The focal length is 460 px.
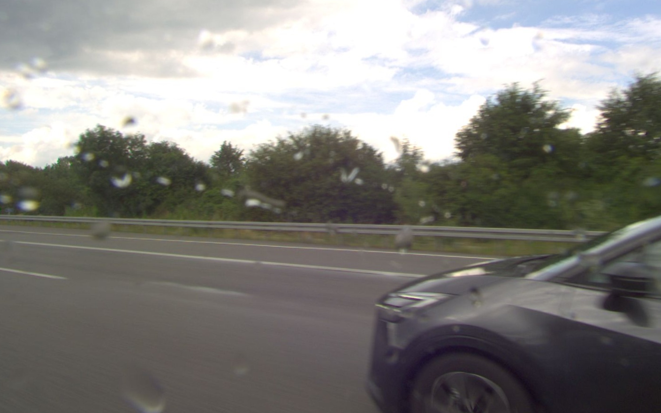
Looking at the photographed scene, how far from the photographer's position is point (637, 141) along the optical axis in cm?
2886

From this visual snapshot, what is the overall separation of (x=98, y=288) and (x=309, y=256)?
5859mm

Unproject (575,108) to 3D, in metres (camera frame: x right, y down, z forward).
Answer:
(14.82, -5.70, 27.13)

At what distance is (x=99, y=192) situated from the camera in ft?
155

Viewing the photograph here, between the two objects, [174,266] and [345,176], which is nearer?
[174,266]

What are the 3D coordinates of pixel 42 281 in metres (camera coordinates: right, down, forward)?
(-5.63, 1.40, 9.30)

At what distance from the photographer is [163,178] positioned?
4629cm

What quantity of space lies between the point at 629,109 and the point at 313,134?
21448 millimetres

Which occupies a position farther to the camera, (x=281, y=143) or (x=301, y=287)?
(x=281, y=143)

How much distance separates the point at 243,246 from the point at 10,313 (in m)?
9.85

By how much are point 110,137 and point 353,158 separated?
2659 cm

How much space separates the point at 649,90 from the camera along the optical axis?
28737mm

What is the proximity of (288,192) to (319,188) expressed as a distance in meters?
2.31

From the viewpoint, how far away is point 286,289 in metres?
8.19

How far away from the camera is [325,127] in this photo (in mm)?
31663

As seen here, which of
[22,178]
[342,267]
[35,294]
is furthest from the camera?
[22,178]

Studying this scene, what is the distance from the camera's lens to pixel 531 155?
31819 millimetres

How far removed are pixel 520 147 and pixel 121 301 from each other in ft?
83.4

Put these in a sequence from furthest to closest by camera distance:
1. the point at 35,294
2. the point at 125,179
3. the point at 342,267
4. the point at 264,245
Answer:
the point at 125,179 > the point at 264,245 > the point at 342,267 > the point at 35,294

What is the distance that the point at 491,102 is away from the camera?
29144 mm

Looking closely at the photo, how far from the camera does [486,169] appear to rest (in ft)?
83.4

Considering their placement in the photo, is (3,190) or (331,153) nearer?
(331,153)

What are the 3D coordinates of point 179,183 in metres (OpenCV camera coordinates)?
(-15.04, -2.20, 46.64)
